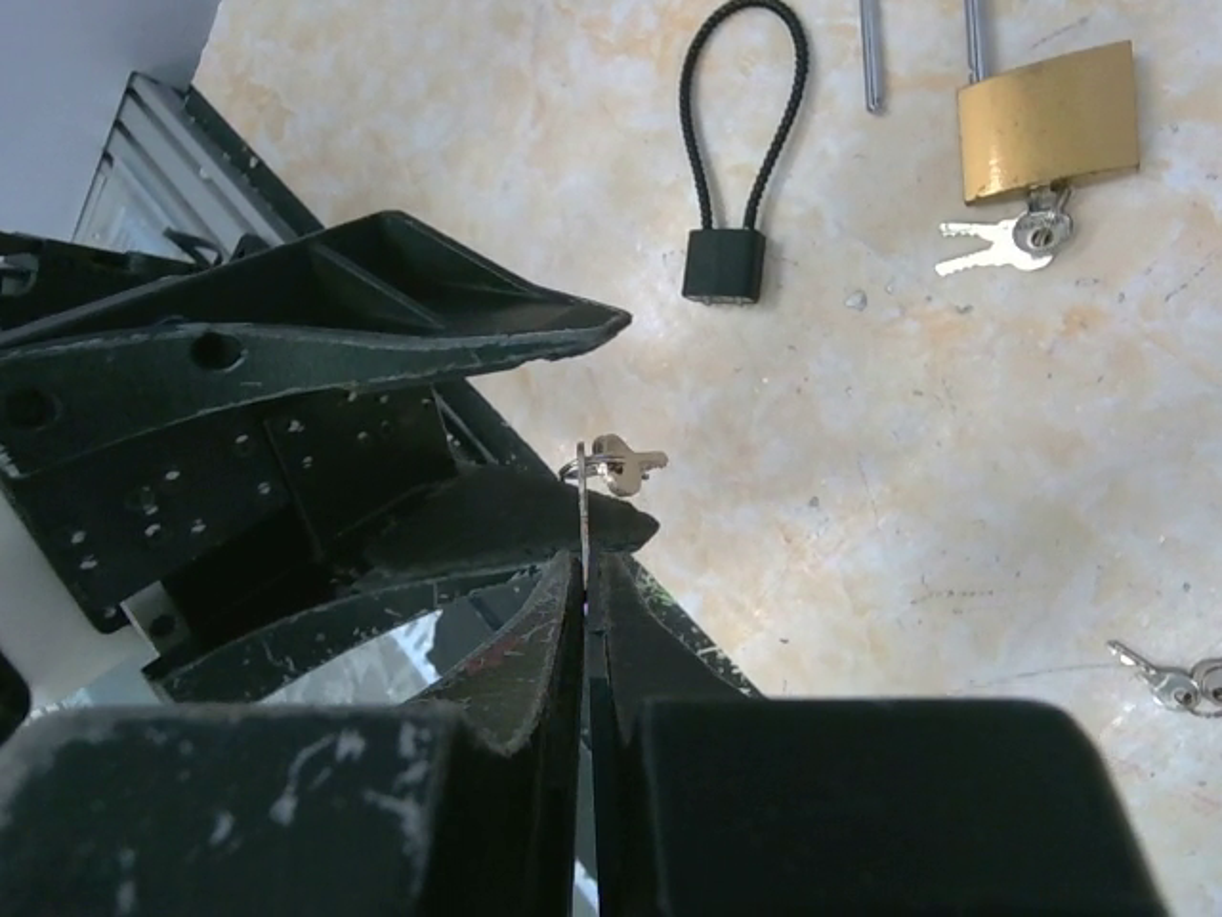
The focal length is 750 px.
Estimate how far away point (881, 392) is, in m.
0.32
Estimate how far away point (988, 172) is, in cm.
28.1
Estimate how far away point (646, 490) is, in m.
0.38
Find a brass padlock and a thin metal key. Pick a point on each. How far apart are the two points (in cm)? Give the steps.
Brass padlock: at (1051, 123), depth ≈ 26.9 cm
Thin metal key: at (1173, 686), depth ≈ 27.1 cm
Gap across the image ≈ 21.0 cm
Depth gap = 27.1 − 26.9 = 0.2 cm
Distance = √(gap across the image² + depth gap²) = √(21.0² + 0.2²) = 21.0 cm
